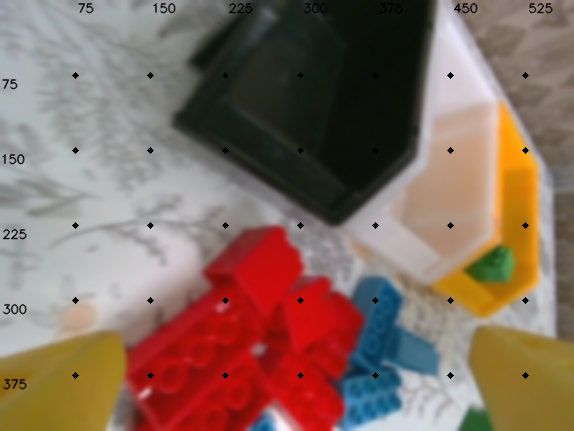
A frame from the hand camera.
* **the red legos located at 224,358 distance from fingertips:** 0.091 m.
